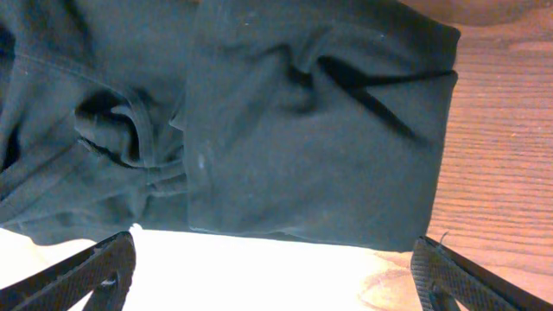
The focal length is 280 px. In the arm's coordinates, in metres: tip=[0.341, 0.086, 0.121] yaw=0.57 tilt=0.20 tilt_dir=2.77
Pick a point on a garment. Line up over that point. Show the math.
Garment: at (218, 117)
Going straight down, the gripper lands at: (292, 163)
Gap right in the image ≈ -0.053 m
Gap up in the image ≈ 0.030 m
Image right, in the arm's axes = (cos(yaw), sin(yaw)) = (cos(0.57), sin(0.57)) = (0.842, 0.540)
Image up, in the arm's axes = (-sin(yaw), cos(yaw)) = (-0.540, 0.842)
Move = gap right * image right + gap up * image up = -0.053 * (0.842, 0.540) + 0.030 * (-0.540, 0.842) = (-0.061, -0.003) m
Goal = tip + move = (0.341, 0.086) + (-0.061, -0.003) = (0.280, 0.083) m
Distance to move = sqrt((-0.061)^2 + (-0.003)^2) = 0.061 m
Already lined up (within 0.02 m)? 0.061 >= 0.02, so no
